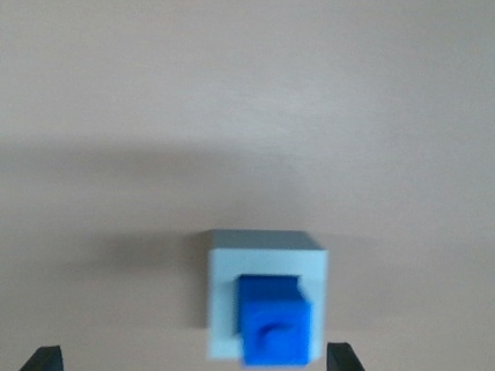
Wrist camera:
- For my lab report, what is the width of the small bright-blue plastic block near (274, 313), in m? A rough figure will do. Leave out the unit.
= 0.05
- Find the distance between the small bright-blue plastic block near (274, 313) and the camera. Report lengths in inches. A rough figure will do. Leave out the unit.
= 12
